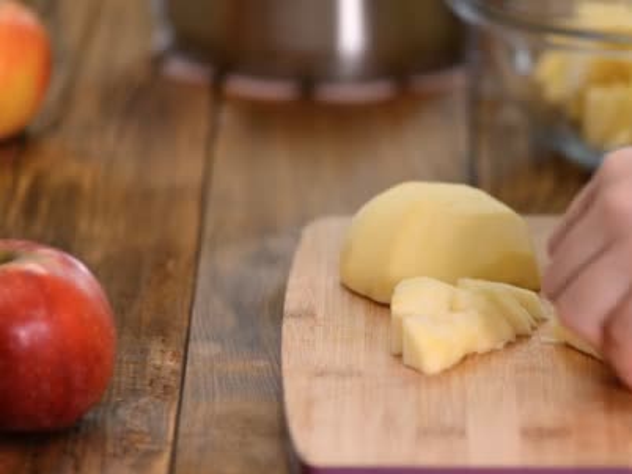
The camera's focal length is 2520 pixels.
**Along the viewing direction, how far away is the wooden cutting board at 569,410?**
0.940m

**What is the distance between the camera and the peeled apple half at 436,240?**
1.028m

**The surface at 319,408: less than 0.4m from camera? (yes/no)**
no

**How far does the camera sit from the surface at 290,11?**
1.313m

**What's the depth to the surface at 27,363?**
0.937m

